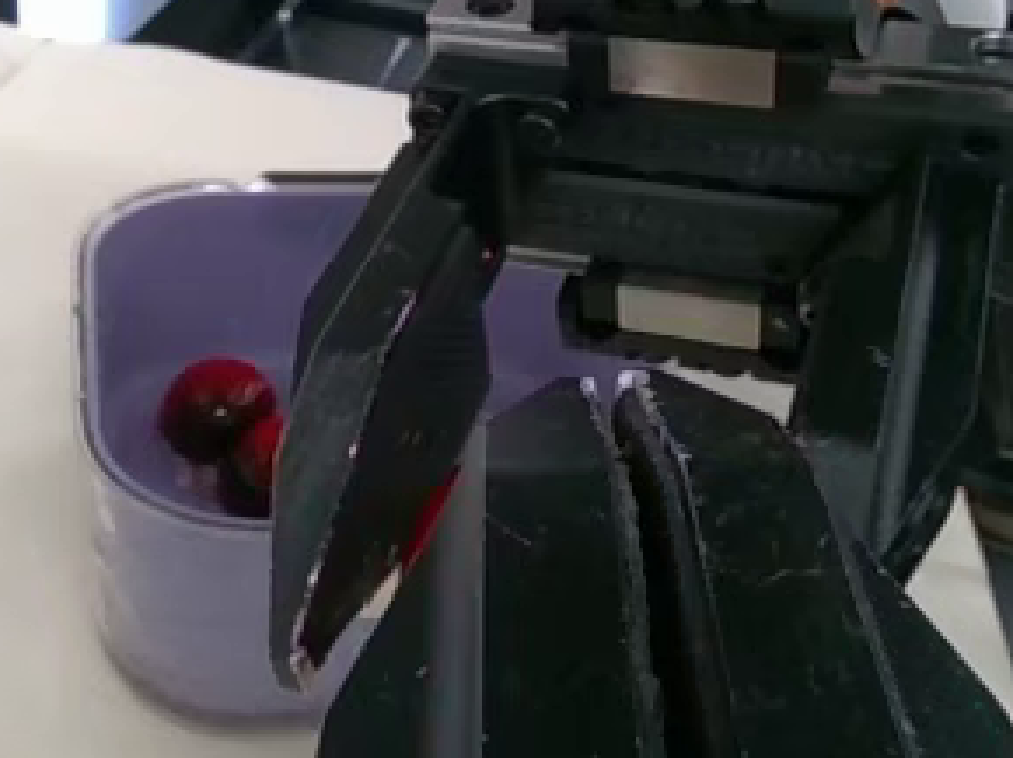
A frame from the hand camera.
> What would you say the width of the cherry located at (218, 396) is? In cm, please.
Roughly 3.0cm.
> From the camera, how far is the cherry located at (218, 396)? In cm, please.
Roughly 36.9cm.
